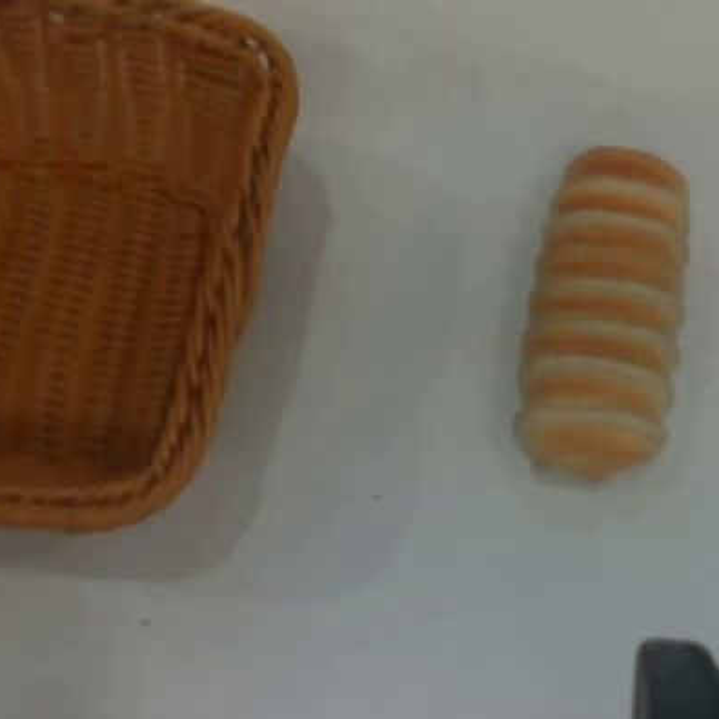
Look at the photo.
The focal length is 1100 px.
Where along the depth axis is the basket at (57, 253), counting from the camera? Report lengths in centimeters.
47.5 cm

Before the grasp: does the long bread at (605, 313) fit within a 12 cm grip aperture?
yep

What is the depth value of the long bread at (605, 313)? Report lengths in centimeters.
44.0 cm

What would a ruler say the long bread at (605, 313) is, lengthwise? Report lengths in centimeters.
14.0 cm

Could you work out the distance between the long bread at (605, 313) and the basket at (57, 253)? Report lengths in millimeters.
233 mm

